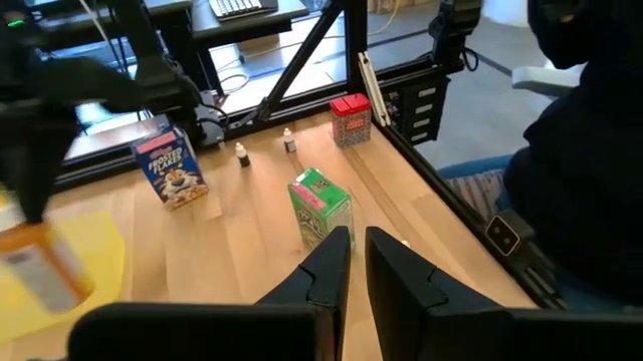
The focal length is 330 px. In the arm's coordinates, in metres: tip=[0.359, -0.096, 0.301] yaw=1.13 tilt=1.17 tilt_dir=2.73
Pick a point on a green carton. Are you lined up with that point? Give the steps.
Green carton: pixel (319, 200)
Where the gripper would land if lowered straight down: below the picture
Offset right in the picture ≈ -0.031 m
Offset up in the picture ≈ 0.192 m
Picture right, in the arm's axes = (cos(yaw), sin(yaw)) = (cos(1.13), sin(1.13)) = (0.427, 0.904)
Picture up, in the arm's axes = (-sin(yaw), cos(yaw)) = (-0.904, 0.427)
Move = offset right × picture right + offset up × picture up = -0.031 × (0.427, 0.904) + 0.192 × (-0.904, 0.427) = (-0.187, 0.054) m
Goal = tip + move = (0.359, -0.096) + (-0.187, 0.054) = (0.172, -0.042) m
Distance to move = √((-0.187)² + 0.054²) = 0.195 m
Lined up (within 0.02 m)? 0.195 ≥ 0.02, so no
